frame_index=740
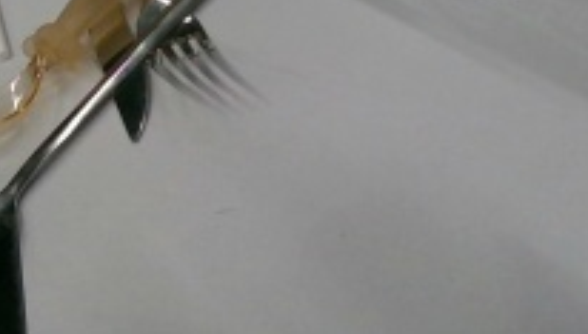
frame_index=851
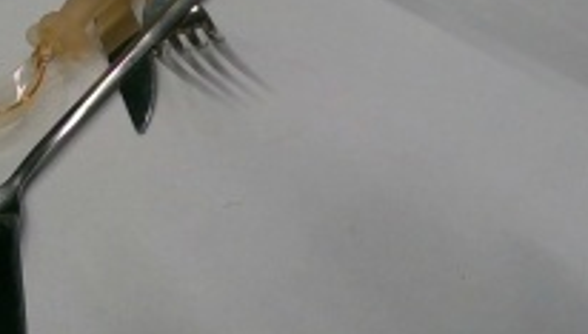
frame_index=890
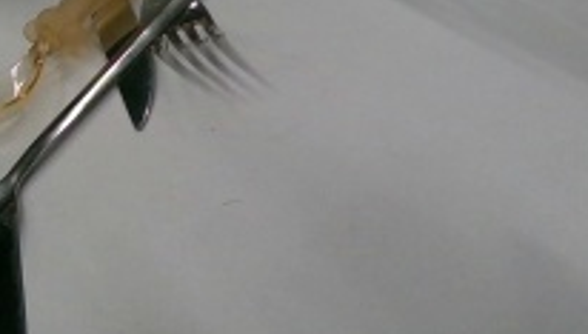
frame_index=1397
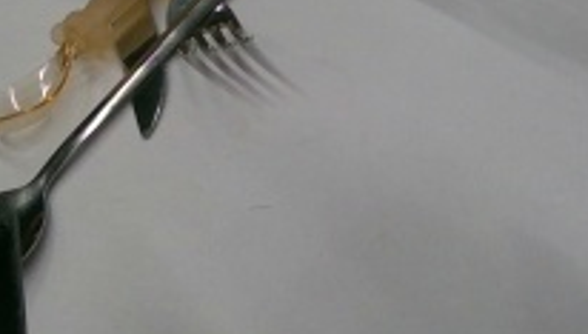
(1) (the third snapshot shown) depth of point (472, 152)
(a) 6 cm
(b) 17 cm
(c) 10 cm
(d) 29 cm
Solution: (b) 17 cm
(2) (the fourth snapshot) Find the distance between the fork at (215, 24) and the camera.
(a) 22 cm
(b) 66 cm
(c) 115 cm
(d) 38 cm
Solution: (a) 22 cm
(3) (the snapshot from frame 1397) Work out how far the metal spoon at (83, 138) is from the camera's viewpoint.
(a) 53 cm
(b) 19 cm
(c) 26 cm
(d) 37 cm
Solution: (b) 19 cm
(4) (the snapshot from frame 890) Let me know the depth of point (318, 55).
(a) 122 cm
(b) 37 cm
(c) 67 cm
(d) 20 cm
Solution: (d) 20 cm
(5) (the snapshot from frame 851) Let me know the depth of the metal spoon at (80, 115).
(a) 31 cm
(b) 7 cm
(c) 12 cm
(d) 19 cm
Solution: (d) 19 cm
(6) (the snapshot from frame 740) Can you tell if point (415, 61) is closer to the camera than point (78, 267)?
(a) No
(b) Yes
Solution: (a) No
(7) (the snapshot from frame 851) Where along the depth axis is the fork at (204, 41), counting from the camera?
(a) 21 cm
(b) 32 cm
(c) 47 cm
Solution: (a) 21 cm
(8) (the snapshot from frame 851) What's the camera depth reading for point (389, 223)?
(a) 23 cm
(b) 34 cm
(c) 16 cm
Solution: (c) 16 cm
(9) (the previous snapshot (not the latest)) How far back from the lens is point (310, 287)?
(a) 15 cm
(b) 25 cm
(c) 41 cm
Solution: (a) 15 cm
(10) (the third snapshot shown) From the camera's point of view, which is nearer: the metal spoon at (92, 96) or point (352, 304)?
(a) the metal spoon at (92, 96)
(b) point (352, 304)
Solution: (b) point (352, 304)
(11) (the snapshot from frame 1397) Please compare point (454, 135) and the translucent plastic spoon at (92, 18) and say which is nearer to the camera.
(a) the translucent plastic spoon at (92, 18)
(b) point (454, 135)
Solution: (b) point (454, 135)
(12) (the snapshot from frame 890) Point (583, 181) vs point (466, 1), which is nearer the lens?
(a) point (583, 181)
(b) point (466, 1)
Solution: (a) point (583, 181)
